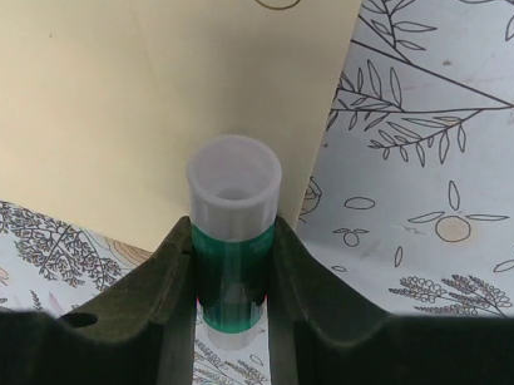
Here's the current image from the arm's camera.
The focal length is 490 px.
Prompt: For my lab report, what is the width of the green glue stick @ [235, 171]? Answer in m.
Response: 0.018m

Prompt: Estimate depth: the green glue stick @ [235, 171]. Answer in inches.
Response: 4.0in

